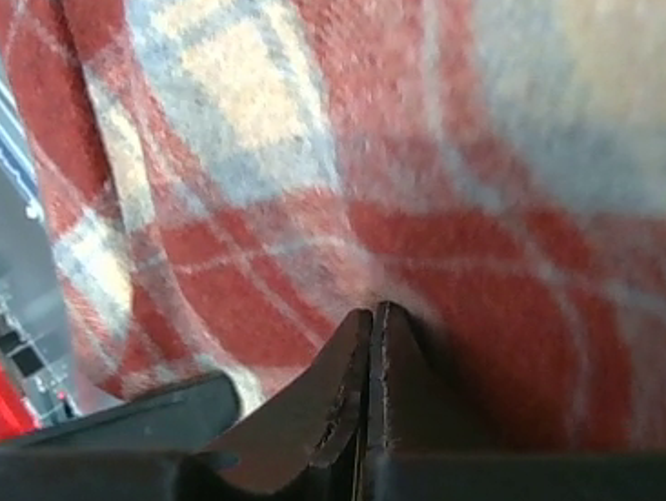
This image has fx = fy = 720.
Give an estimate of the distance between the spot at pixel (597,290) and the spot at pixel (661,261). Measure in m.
0.012 m
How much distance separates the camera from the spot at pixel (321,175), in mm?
138 mm
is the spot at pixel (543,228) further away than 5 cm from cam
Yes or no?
Yes
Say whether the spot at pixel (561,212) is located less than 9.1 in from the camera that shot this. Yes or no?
Yes
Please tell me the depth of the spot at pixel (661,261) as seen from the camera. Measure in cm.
8.7 cm
